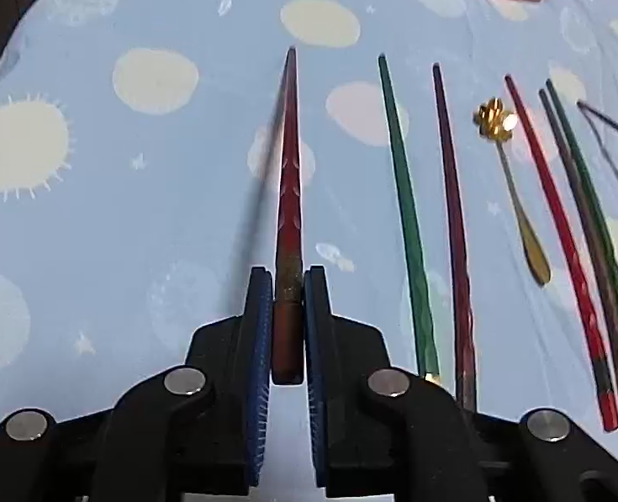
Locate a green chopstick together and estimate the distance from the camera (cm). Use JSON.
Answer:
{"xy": [610, 259], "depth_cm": 26.5}

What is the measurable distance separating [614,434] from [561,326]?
6.5cm

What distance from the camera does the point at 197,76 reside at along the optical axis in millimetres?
271

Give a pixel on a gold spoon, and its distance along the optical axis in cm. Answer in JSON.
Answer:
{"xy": [534, 256], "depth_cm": 25.5}

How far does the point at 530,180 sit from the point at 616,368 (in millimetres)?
121

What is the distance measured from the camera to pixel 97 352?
0.195 metres

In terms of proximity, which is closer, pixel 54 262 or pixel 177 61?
pixel 54 262

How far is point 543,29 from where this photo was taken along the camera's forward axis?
371mm

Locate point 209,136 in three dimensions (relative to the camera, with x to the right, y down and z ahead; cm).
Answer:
(-5.0, -5.7, 25.5)

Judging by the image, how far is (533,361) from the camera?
229mm

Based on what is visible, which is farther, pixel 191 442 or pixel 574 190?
pixel 574 190

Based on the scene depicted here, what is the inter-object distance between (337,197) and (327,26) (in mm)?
133

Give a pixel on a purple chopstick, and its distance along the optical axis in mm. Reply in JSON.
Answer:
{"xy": [455, 232], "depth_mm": 255}

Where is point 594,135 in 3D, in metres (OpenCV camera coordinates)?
(0.201, -0.071, 0.316)

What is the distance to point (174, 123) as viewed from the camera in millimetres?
254

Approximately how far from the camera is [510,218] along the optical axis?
26.7 centimetres

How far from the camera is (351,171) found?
0.261 meters

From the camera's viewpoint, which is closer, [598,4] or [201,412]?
[201,412]

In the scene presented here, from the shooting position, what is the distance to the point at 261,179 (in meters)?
0.248

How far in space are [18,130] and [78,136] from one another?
0.035 metres

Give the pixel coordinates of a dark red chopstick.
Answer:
(288, 182)
